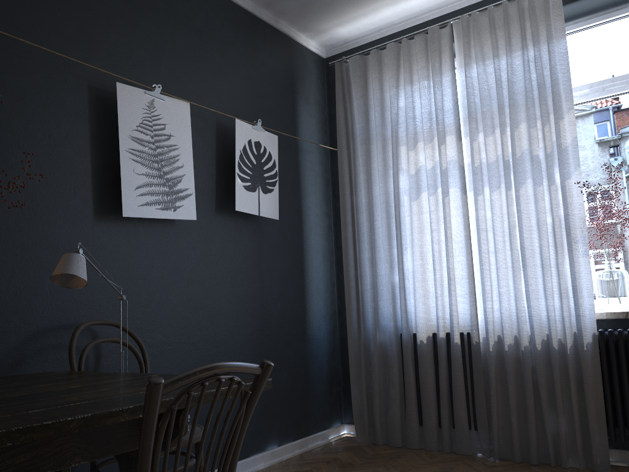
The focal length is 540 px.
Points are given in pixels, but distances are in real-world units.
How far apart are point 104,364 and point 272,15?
103 inches

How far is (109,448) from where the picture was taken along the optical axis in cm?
140

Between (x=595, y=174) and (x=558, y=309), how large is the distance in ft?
3.06

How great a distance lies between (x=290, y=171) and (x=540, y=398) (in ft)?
7.08

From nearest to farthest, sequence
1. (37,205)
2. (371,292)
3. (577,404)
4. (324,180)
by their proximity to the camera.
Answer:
(37,205)
(577,404)
(371,292)
(324,180)

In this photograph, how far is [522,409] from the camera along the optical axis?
3.17 metres

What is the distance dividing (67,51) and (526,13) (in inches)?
103

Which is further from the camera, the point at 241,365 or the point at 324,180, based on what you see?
the point at 324,180

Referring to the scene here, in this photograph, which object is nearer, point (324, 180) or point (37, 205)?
point (37, 205)

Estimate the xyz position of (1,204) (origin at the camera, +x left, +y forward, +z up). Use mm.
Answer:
(1277, 2222, 165)

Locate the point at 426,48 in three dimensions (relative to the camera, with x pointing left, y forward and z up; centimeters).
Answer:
(-77, 372, 134)

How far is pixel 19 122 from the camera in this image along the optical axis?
2.32m

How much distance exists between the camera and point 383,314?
377cm

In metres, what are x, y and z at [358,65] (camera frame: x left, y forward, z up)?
(-0.32, 4.00, 1.31)

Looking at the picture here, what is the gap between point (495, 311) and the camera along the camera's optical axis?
3.30m

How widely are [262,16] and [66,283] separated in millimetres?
2583

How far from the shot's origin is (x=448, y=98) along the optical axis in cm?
362

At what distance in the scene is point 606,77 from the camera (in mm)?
3396

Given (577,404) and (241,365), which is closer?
(241,365)

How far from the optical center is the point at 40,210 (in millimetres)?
2354

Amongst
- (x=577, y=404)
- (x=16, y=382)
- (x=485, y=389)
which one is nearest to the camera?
(x=16, y=382)

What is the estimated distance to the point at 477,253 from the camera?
3380 millimetres

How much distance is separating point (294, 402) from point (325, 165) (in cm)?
180
